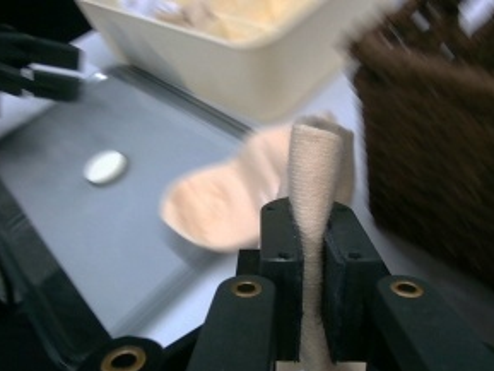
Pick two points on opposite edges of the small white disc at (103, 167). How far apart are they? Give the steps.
Physical size ≈ 3.6 cm
Edge pixels: (85, 177), (125, 157)
Apparent size = √((125 - 85)² + (177 - 157)²) = 45 px
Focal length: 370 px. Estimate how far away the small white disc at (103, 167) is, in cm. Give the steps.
Distance = focal length × physical size / apparent size = 370 × 3.6 / 45 = 29.6 cm
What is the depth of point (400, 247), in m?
0.22
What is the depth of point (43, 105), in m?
0.41
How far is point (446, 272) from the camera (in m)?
0.20
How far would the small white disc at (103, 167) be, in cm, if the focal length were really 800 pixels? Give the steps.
Distance = focal length × physical size / apparent size = 800 × 3.6 / 45 = 64.0 cm
